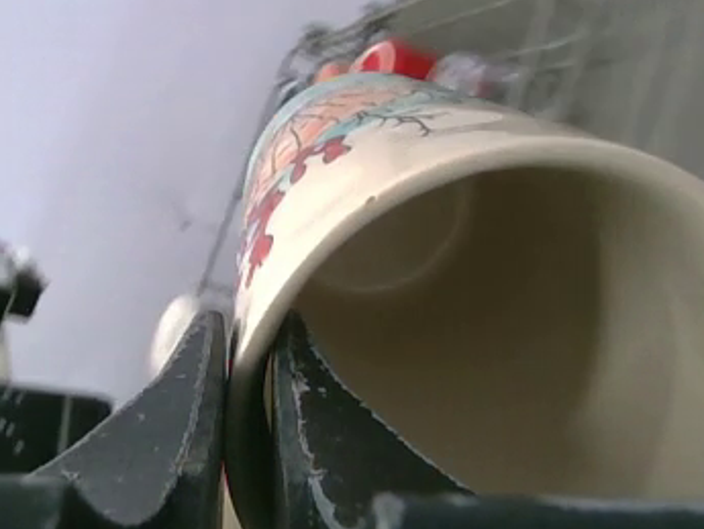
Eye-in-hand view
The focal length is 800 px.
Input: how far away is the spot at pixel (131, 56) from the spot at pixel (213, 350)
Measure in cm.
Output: 77.5 centimetres
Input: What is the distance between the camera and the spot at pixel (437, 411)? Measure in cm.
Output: 19.4 centimetres
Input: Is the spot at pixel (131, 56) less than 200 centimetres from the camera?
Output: yes
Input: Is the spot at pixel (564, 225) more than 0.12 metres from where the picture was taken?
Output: yes
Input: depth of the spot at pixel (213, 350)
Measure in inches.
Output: 4.7 inches
